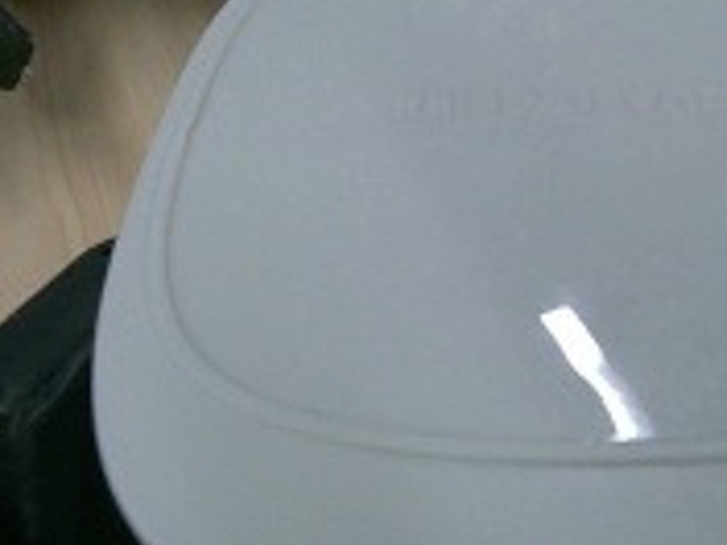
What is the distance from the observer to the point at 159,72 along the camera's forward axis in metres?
0.292

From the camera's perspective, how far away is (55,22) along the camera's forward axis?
0.320m

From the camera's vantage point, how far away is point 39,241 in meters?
0.245

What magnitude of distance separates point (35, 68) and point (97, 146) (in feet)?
0.172

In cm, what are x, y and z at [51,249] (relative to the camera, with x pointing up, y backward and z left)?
(0.6, -24.2, 7.9)

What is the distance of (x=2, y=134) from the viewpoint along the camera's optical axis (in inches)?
10.96

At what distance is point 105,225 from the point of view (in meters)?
0.246

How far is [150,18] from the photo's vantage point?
1.032ft

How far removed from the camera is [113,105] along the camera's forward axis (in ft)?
0.925

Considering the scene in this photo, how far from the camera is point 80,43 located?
0.308 meters

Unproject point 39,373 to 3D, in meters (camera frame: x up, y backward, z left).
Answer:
(-0.008, -0.076, 0.025)

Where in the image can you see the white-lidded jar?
(592, 266)
